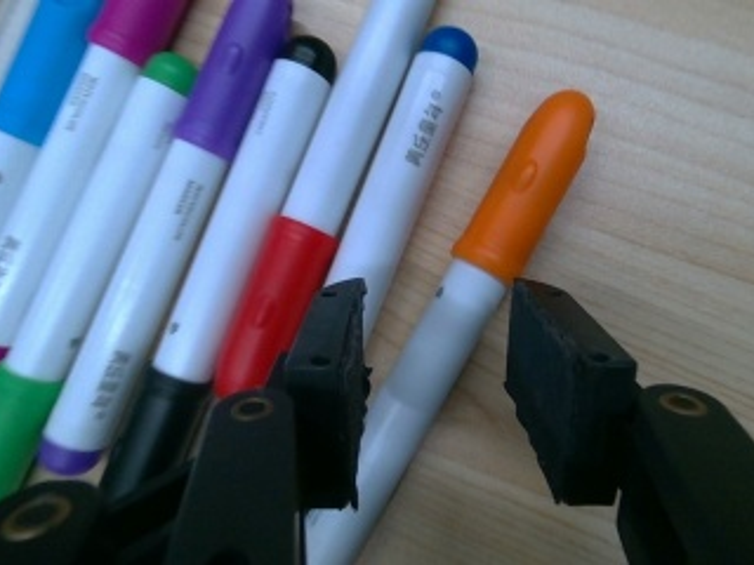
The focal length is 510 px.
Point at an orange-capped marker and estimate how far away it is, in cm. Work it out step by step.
Pixel: (526, 194)
Edges: (425, 316), (474, 344)
Size in pixels = √((474 − 425)² + (344 − 316)²) = 56 px
Real size ≈ 1.3 cm
Distance from the camera = focal length × real size ÷ size in pixels = 510 × 1.3 ÷ 56 = 11.8 cm
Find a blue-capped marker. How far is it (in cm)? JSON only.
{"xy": [53, 41], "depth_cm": 13.1}
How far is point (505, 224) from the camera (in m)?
0.12
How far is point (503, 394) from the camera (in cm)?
12.8
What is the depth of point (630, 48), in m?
0.13
